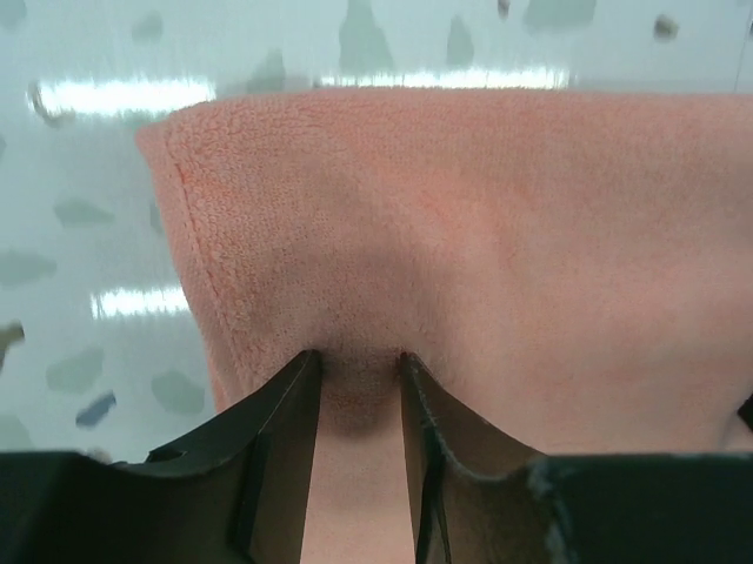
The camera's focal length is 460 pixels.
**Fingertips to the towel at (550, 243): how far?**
Approx. 7.1 centimetres.

